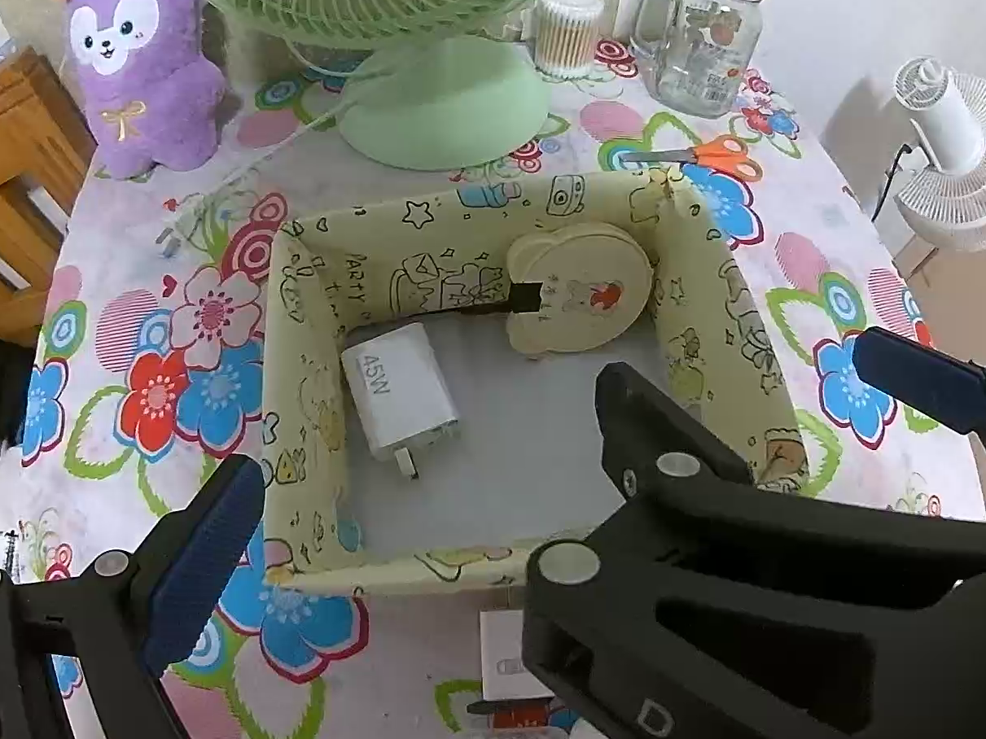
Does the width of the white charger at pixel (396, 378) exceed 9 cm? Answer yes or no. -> No.
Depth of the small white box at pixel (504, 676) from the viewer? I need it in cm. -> The camera is separated from the small white box at pixel (504, 676) by 18.1 cm.
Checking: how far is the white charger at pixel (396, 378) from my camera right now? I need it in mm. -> The depth of the white charger at pixel (396, 378) is 239 mm.
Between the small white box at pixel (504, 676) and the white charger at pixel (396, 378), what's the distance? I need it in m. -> The white charger at pixel (396, 378) lies at a distance from the small white box at pixel (504, 676) of about 0.152 m.
